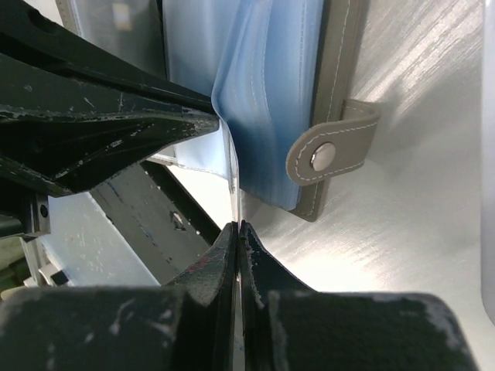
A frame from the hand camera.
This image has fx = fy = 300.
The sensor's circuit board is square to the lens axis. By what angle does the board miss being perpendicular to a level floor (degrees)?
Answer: About 43 degrees
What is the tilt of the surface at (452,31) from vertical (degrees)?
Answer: About 90 degrees
